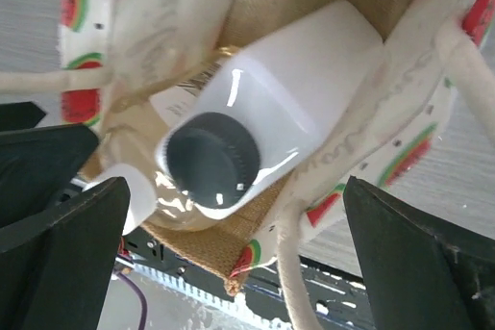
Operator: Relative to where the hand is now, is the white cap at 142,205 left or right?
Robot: Left.
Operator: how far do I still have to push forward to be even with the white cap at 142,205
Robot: 0.9 cm.
